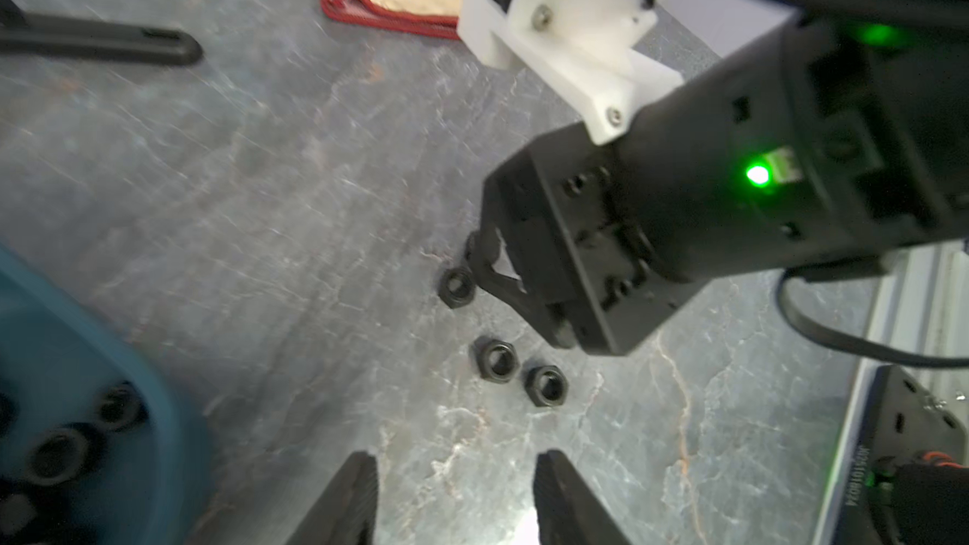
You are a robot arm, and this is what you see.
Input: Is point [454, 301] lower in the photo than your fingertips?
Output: no
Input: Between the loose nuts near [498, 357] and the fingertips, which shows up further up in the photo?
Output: the loose nuts near [498, 357]
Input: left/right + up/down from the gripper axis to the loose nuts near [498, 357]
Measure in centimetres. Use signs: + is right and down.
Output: (2.9, 5.5)
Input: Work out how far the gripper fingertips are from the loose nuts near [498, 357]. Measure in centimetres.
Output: 12.2
